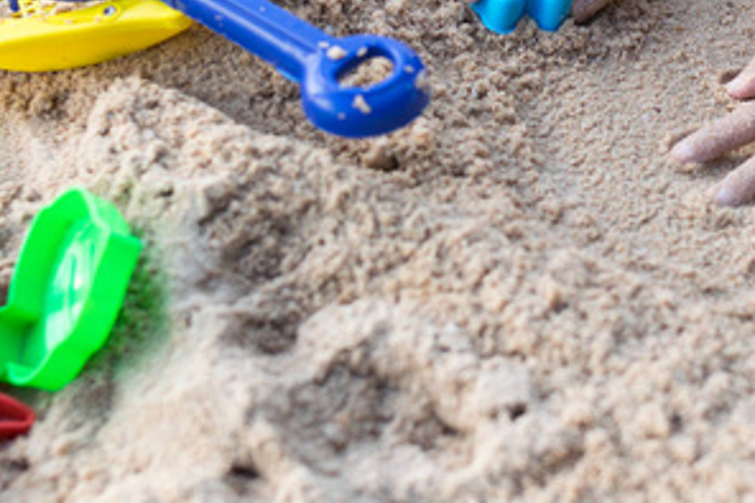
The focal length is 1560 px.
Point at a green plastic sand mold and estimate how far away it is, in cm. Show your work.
Position in the image: (62, 292)
Endpoints: (21, 384), (103, 200)
Size in pixels = √((103 − 21)² + (384 − 200)²) = 201 px
Real size ≈ 7.6 cm
Depth = focal length × real size / size in pixels = 1560 × 7.6 / 201 = 59.0 cm
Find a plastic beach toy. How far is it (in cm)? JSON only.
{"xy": [215, 6], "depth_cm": 61.6}
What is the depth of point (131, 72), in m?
0.68
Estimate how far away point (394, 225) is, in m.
0.60
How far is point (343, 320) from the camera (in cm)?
57.7
